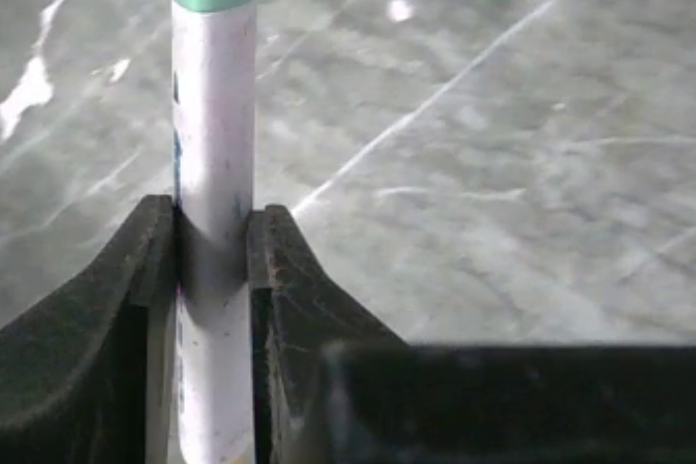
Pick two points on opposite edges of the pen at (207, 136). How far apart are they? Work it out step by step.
Real size ≈ 1.2 cm
Edges: (175, 136), (253, 136)
Apparent size = 253 - 175 = 78 px
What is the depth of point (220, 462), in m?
0.161
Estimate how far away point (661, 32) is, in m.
0.248
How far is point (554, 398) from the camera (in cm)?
3.3
